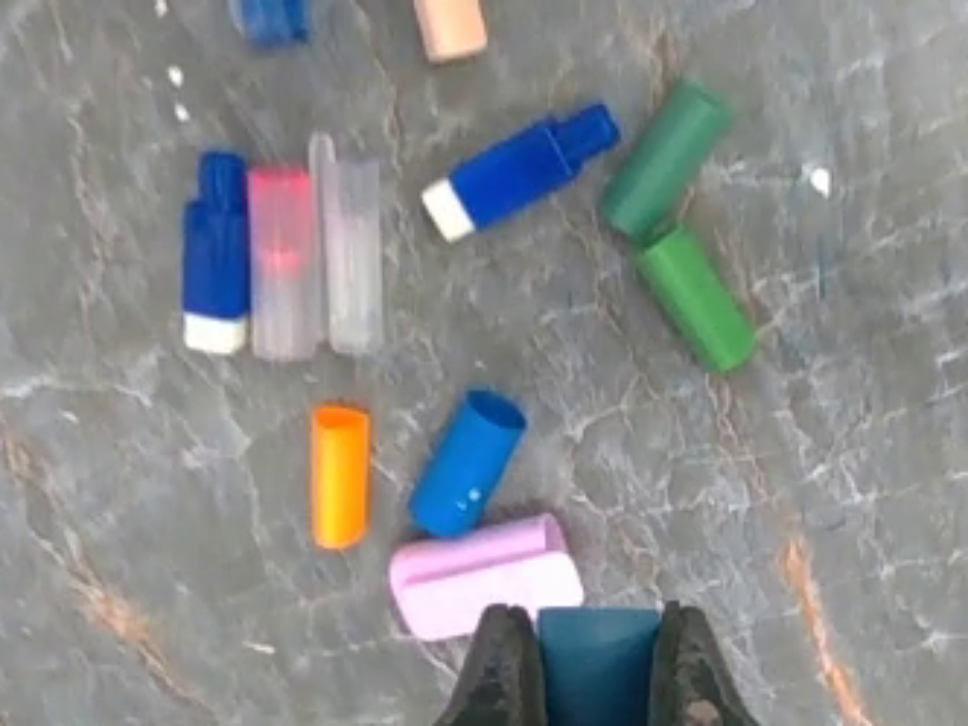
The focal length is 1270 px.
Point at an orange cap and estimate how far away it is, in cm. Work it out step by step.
Position in the image: (342, 424)
Endpoints: (341, 403), (341, 546)
Size in the image = 546 − 403 = 143 px
Real size ≈ 3.2 cm
Depth = focal length × real size / size in the image = 1270 × 3.2 / 143 = 28.4 cm
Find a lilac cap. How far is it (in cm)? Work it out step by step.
Position in the image: (505, 567)
Endpoints: (397, 600), (566, 555)
Size in the image = √((566 − 397)² + (600 − 555)²) = 175 px
Real size ≈ 4.0 cm
Depth = focal length × real size / size in the image = 1270 × 4.0 / 175 = 29.0 cm
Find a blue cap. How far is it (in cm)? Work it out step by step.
Position in the image: (488, 424)
Endpoints: (432, 534), (500, 399)
Size in the image = √((500 − 432)² + (534 − 399)²) = 151 px
Real size ≈ 3.4 cm
Depth = focal length × real size / size in the image = 1270 × 3.4 / 151 = 28.6 cm
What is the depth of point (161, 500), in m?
0.297
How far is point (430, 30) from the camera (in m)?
0.236
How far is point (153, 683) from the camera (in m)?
0.320
